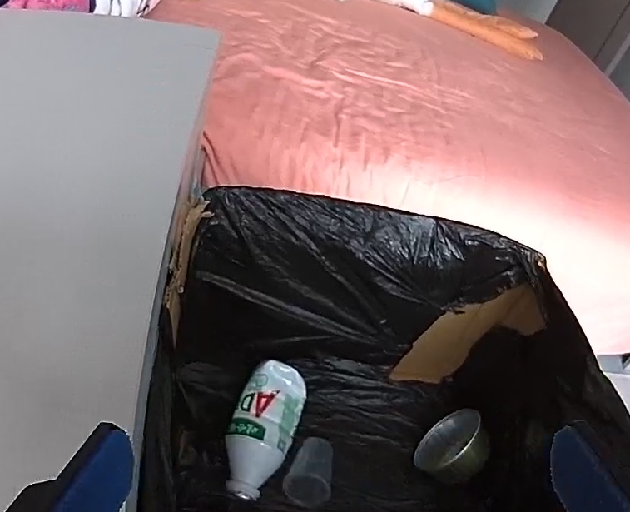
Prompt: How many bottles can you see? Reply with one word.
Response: One

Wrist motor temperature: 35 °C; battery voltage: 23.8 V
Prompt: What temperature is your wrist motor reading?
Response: My wrist motor is reading 35 °C.

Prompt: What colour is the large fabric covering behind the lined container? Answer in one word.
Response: Pink

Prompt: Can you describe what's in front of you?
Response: I'm looking down into a bin or box lined with black plastic, with a few pieces of packaging inside, including a printed bottle. Behind it is a broad surface covered in fabric that looks like a bed, and a plain flat-topped surface stands on the left. The tips of my gripper show at the lower corners.

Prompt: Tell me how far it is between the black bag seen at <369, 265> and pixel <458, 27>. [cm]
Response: I get 137.6 cm.

